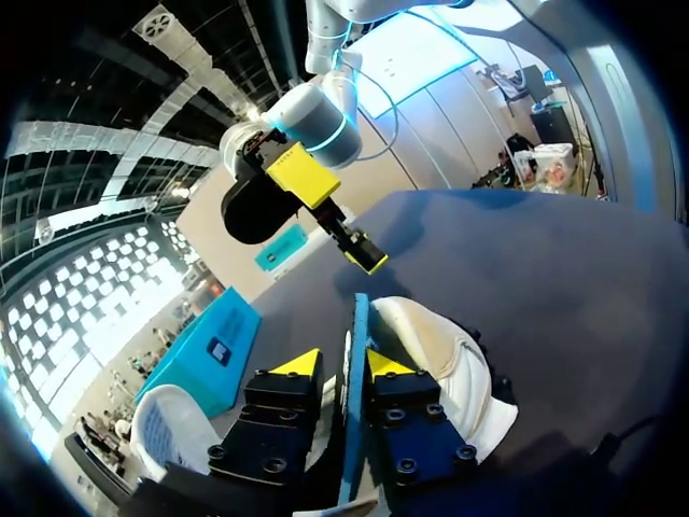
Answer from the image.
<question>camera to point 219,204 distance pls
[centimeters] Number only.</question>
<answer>207.5</answer>
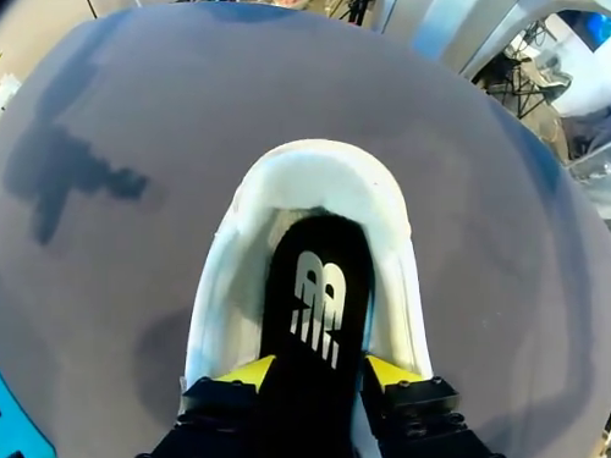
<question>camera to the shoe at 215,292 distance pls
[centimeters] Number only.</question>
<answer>9.7</answer>
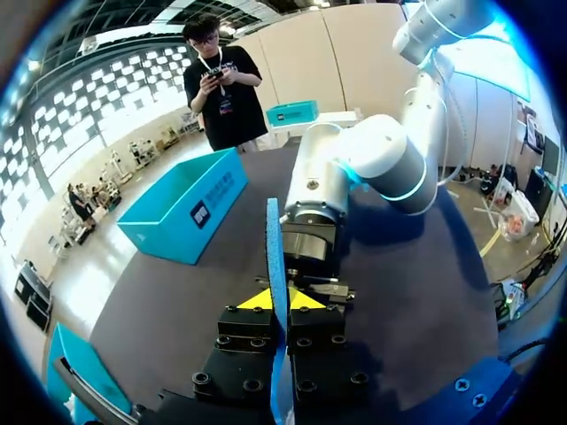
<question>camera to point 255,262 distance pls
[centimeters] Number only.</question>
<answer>37.4</answer>
